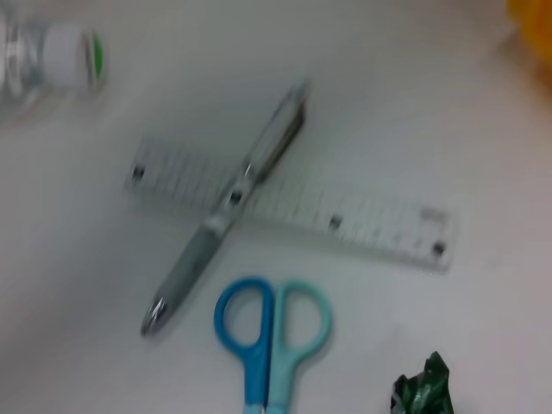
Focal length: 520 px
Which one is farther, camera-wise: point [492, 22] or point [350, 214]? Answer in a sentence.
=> Of point [492, 22] and point [350, 214], the one sitting further away is point [492, 22].
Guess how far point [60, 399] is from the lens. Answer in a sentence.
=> The camera sees point [60, 399] at a depth of 23.7 cm.
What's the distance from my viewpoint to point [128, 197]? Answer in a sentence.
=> The distance from the camera to point [128, 197] is 27.2 cm.
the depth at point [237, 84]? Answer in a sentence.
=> The picture puts point [237, 84] at a depth of 29.2 cm.
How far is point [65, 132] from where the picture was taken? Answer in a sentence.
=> Point [65, 132] has a depth from the camera of 28.9 cm.
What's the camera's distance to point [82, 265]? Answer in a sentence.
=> From the lens, point [82, 265] is about 26.0 cm away.
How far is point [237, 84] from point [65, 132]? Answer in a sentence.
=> Going straight from point [237, 84] to point [65, 132] covers 9.8 cm.
